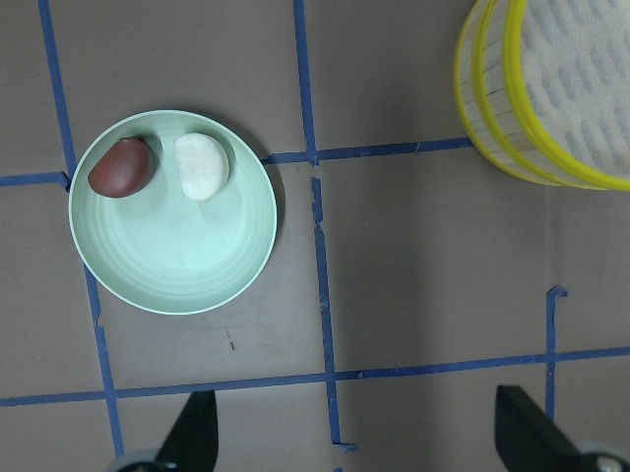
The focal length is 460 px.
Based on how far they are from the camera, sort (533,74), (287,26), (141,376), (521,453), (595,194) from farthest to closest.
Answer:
(141,376) → (595,194) → (287,26) → (533,74) → (521,453)

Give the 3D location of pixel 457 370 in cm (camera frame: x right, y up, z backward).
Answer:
(15.1, -14.4, -49.5)

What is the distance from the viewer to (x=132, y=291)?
1.504 feet

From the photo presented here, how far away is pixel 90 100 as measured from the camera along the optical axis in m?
0.442

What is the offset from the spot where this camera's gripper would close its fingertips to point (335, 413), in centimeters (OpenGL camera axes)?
(0.7, -13.6, -34.3)

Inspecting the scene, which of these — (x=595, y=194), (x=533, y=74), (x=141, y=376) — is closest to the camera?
(x=533, y=74)

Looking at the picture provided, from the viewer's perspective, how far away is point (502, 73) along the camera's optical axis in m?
0.348

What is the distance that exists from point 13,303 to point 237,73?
0.334 metres

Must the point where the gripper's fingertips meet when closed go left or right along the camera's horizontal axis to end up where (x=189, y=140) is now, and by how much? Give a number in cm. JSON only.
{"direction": "left", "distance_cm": 12.8}

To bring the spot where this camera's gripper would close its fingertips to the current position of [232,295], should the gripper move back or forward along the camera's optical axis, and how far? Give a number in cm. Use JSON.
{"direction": "forward", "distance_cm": 29.0}

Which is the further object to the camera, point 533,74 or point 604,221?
point 604,221

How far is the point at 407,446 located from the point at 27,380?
0.423 metres

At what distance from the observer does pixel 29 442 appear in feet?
1.657

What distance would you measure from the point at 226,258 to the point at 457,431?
1.046 ft

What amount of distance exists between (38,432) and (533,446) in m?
0.553

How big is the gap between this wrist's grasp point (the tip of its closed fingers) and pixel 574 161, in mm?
280

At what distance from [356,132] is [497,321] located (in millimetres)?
249

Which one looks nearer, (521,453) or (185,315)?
(521,453)

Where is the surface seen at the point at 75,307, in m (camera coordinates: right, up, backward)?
(-0.254, -0.073, -0.478)

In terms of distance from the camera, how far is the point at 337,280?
47.7 cm

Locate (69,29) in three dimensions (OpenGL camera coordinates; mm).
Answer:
(-235, 197, -429)

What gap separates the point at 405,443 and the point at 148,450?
28.7cm

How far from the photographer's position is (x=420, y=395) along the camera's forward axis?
19.70 inches

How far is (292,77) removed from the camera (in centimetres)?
44.0

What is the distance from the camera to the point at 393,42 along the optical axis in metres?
0.436

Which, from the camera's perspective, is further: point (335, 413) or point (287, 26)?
point (335, 413)

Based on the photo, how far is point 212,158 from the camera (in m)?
0.414
